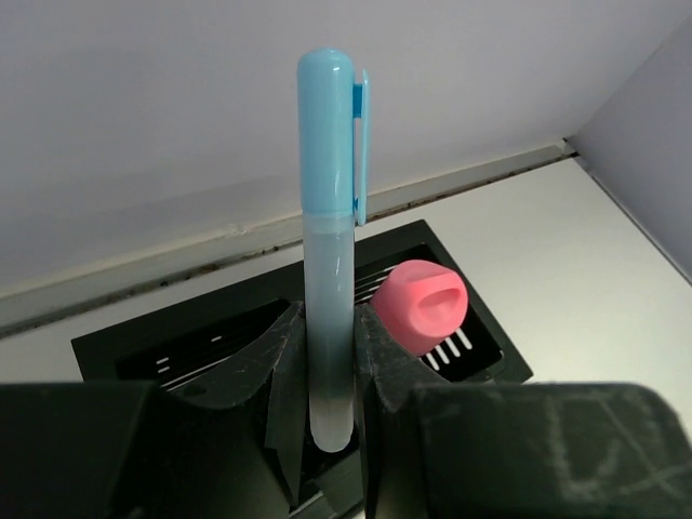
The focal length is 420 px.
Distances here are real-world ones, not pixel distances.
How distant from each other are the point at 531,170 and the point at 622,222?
5.32 inches

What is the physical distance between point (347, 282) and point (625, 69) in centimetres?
60.1

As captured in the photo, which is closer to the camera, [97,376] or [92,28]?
[97,376]

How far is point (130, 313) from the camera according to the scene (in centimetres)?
29.8

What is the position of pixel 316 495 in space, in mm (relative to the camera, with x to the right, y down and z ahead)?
(-12, 87, 158)

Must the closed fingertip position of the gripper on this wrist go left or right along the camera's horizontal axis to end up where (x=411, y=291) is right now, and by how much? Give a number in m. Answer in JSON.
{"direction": "right", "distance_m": 0.034}

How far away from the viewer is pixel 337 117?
10.3 centimetres

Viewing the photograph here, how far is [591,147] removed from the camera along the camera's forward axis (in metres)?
0.637

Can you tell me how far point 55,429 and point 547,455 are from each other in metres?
0.038

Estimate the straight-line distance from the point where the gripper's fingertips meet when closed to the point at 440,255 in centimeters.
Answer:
10.9

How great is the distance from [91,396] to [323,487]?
14.6 cm

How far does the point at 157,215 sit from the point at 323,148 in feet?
0.807

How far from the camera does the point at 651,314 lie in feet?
1.557

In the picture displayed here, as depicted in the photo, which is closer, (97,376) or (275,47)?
(97,376)

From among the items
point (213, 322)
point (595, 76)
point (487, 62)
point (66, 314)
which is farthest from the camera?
point (595, 76)

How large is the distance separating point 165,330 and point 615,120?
66.7 centimetres

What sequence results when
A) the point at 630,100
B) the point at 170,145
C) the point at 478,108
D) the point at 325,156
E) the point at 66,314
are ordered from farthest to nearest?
the point at 630,100
the point at 478,108
the point at 66,314
the point at 170,145
the point at 325,156

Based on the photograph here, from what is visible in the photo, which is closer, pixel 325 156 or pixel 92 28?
pixel 325 156

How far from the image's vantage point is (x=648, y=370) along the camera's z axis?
16.80 inches

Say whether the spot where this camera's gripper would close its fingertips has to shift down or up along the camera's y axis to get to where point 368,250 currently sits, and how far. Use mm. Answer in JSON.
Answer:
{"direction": "up", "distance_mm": 24}

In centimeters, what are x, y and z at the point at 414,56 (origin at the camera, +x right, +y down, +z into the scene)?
(4.8, -15.4, 31.0)

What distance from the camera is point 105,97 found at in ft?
0.704

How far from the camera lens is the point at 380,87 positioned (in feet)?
1.044

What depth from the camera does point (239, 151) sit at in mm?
299

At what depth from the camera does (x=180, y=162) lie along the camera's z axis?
27.7 centimetres

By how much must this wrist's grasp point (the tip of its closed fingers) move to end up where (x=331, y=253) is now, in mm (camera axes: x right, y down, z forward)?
(1, -19, -36)

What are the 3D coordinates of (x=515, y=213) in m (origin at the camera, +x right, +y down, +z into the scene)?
(0.193, -0.060, 0.490)
